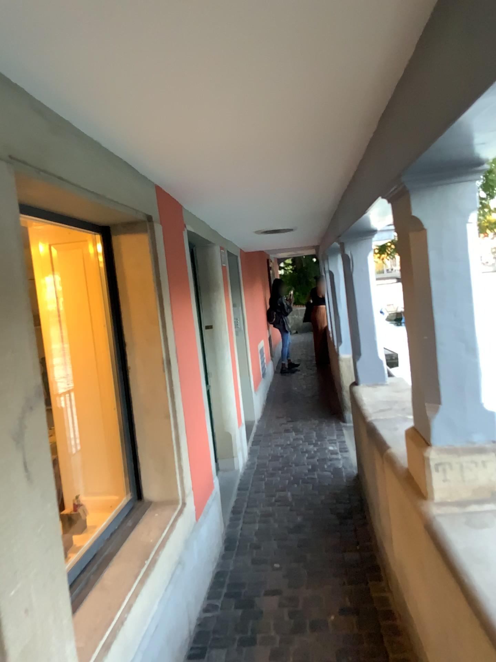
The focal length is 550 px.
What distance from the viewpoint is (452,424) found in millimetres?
1922

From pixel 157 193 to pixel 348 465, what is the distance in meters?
2.86

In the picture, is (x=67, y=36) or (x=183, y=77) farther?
(x=183, y=77)

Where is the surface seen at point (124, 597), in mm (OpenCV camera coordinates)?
(-415, 924, 1849)

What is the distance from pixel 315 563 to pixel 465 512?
141 cm

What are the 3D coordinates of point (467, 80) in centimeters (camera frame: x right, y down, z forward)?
(43, -48, 107)

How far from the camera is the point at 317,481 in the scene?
13.8 feet

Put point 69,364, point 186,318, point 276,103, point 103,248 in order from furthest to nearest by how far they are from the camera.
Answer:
point 186,318
point 69,364
point 103,248
point 276,103

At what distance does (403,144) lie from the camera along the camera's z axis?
1665mm

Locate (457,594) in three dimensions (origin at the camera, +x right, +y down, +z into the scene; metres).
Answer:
(0.56, 0.72, 1.46)

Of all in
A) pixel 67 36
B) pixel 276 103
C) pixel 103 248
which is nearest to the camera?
pixel 67 36

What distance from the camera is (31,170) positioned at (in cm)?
144

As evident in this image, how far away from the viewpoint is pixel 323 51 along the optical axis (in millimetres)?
1428

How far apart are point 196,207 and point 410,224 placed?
1840 millimetres

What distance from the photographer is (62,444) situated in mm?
2824

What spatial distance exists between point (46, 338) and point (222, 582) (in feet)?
5.10

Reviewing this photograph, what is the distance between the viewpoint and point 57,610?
1.34 m

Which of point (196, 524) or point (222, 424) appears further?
point (222, 424)

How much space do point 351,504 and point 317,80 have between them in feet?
9.64

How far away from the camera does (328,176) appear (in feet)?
9.43

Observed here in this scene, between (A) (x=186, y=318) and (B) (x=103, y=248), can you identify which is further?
(A) (x=186, y=318)

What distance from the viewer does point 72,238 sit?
270 centimetres

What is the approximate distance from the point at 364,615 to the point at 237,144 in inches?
83.1
